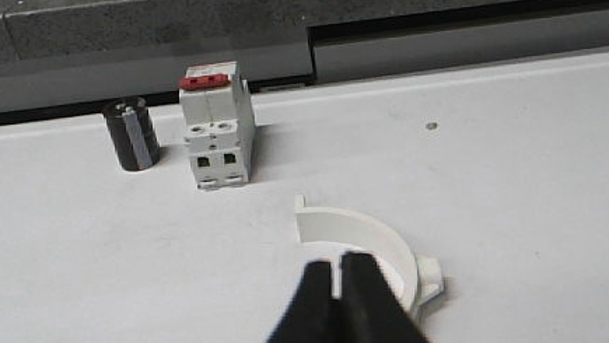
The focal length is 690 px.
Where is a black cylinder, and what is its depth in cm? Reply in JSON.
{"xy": [129, 121], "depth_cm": 47.4}
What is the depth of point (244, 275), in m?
0.384
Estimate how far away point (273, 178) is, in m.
0.462
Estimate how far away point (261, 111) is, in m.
0.546
